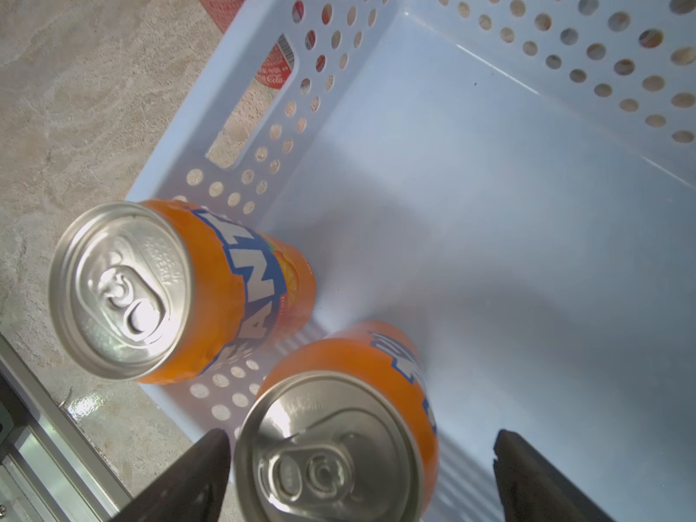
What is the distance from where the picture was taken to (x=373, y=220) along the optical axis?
0.20m

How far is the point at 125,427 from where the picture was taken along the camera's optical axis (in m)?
0.23

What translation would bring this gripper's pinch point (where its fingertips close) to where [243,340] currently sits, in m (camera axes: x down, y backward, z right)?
(-0.025, -0.026, -0.047)

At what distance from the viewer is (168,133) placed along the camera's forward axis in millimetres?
141

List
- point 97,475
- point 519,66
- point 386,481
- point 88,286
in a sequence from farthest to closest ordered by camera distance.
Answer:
point 97,475 > point 519,66 > point 88,286 > point 386,481

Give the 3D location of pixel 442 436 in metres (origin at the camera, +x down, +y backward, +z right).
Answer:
(0.103, -0.177, 0.060)

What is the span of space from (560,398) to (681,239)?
107mm

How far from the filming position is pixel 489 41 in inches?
6.95

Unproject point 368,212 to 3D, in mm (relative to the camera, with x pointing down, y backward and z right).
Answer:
(-30, -200, 14)

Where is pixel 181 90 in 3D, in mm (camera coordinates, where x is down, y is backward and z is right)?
(-126, -247, -132)

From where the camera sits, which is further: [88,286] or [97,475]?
[97,475]

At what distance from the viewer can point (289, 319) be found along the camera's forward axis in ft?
0.52

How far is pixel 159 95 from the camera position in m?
0.25

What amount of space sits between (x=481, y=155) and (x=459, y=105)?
0.113ft

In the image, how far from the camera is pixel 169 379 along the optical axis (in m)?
0.10

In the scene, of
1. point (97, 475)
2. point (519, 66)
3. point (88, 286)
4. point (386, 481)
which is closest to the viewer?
point (386, 481)

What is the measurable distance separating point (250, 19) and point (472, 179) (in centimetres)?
14.2

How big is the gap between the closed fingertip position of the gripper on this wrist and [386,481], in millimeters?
15

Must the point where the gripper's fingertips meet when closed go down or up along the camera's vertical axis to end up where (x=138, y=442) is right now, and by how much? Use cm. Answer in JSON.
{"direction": "down", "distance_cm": 7.7}

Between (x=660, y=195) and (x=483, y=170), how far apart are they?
0.10 meters

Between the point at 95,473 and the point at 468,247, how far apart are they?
1.077 feet

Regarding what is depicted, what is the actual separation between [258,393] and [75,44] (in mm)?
352

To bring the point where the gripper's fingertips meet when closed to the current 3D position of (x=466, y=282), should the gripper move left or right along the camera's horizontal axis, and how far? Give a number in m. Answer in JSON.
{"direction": "right", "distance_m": 0.071}

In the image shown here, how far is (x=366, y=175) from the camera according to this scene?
0.665 feet

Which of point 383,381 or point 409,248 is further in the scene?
point 409,248

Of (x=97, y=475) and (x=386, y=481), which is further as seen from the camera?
(x=97, y=475)

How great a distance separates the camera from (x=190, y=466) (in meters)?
0.07
